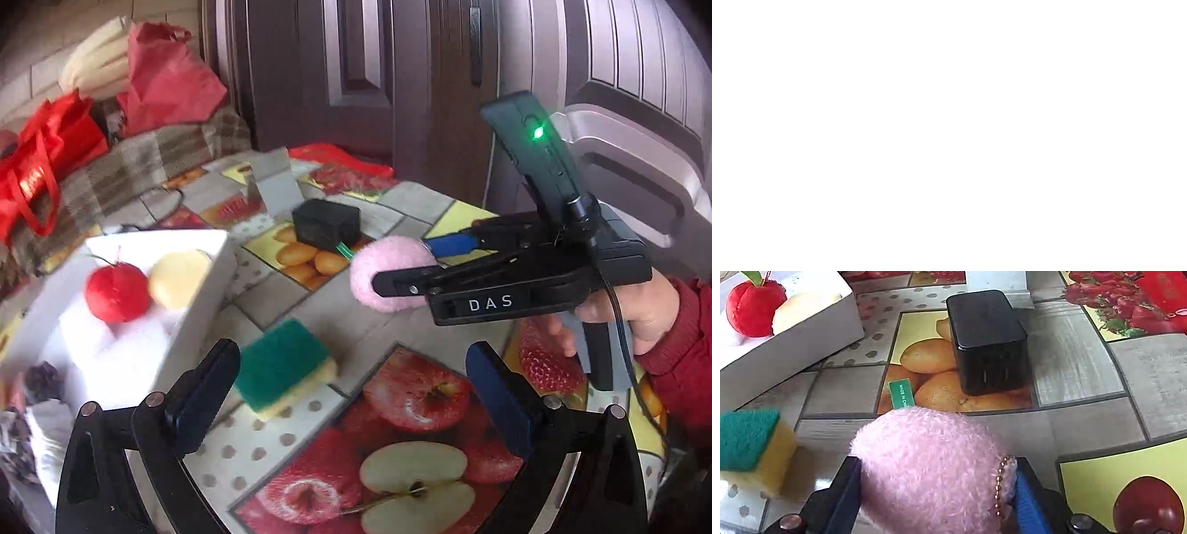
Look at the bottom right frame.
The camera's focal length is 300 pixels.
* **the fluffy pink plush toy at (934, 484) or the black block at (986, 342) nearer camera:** The fluffy pink plush toy.
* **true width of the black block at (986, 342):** 1.7 inches.
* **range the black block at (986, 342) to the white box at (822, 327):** 4.9 inches.
